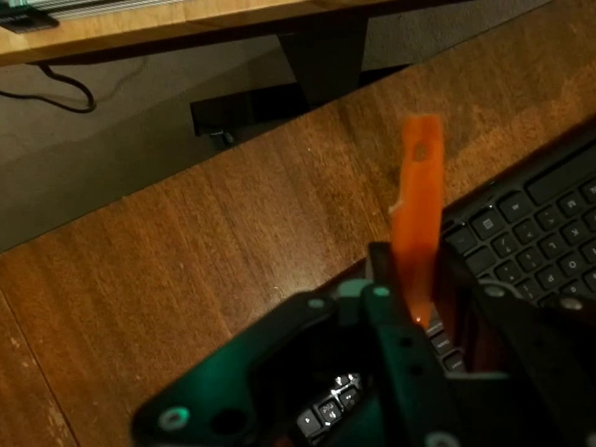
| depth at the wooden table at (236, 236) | 37 cm. |
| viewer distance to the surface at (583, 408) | 7 cm. |
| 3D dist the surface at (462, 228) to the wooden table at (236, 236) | 18 cm. |
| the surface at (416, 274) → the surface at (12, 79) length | 132 cm. |
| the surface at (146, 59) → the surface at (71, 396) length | 93 cm. |
